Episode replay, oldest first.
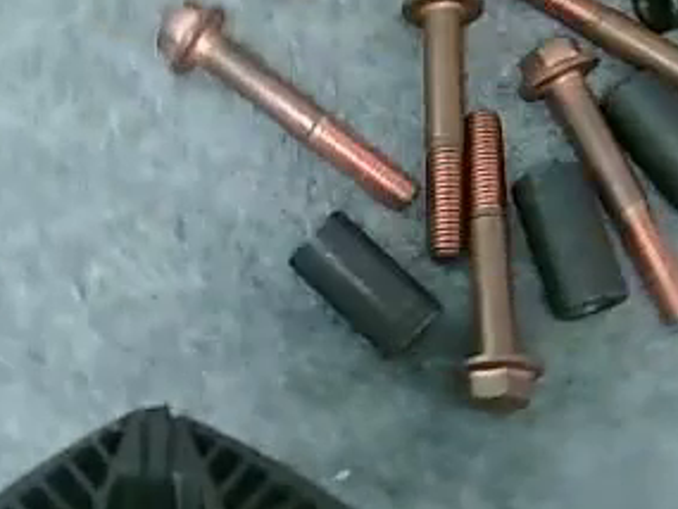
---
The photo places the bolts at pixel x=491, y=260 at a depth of 26 cm.
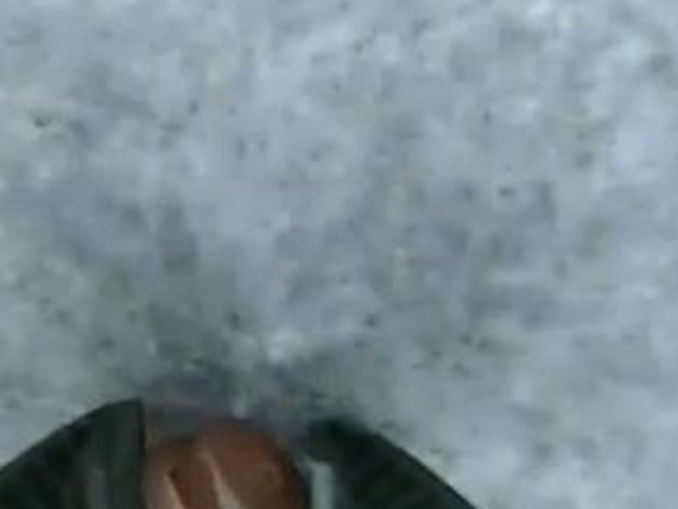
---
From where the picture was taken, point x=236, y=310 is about 12 cm away.
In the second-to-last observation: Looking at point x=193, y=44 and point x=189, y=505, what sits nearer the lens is point x=189, y=505.
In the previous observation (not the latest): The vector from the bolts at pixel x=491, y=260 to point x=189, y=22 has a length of 9 cm.
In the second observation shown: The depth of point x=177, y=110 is 11 cm.
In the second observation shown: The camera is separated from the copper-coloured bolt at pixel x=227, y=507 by 11 cm.
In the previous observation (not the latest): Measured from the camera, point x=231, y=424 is 25 cm away.
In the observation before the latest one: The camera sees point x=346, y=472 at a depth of 25 cm.
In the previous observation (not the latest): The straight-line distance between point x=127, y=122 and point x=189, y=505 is 17 cm.
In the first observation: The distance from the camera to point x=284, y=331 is 26 cm.
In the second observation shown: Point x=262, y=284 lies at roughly 12 cm from the camera.
